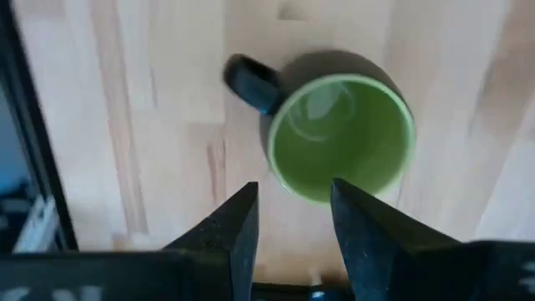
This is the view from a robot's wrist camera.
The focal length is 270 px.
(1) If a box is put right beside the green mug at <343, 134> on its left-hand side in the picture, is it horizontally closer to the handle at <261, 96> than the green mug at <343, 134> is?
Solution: Yes
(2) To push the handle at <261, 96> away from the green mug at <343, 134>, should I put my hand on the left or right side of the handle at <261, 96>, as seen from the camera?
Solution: Right
